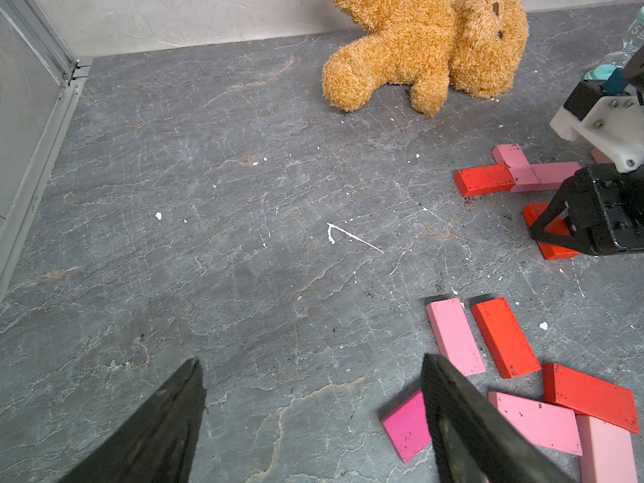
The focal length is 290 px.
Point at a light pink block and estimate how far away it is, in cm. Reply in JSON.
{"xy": [450, 328], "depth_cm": 26.1}
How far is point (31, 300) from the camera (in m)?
0.29
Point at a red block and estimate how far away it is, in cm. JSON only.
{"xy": [594, 398], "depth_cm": 23.4}
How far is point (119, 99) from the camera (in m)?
0.44
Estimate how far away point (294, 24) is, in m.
0.53
